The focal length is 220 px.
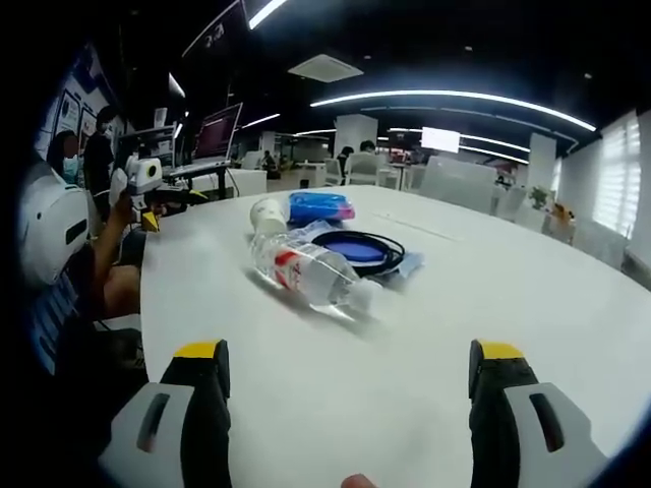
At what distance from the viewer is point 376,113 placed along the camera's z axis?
4729 millimetres

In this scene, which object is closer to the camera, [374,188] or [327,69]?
[374,188]

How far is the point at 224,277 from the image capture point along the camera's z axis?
259mm

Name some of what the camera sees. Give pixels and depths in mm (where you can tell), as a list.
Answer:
- plastic bottle (310, 272): 208 mm
- white table (529, 336)

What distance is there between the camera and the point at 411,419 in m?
0.11

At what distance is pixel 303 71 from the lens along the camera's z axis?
8.534 feet

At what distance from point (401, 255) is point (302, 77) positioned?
450.4 centimetres

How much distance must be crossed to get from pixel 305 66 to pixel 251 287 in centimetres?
361.7

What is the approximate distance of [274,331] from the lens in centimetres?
18.5

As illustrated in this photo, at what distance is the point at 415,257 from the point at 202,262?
1.069 feet

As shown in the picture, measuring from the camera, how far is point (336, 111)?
4752mm

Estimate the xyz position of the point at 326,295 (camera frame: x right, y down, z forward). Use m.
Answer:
(-0.019, 0.046, 0.208)

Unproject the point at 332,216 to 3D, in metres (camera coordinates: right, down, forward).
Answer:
(-0.027, -0.064, 0.431)

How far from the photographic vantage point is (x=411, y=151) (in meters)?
3.33

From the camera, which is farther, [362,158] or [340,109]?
[340,109]

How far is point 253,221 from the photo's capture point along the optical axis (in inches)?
14.12

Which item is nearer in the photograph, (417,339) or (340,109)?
(417,339)

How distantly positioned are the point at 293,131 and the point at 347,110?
1.48 m
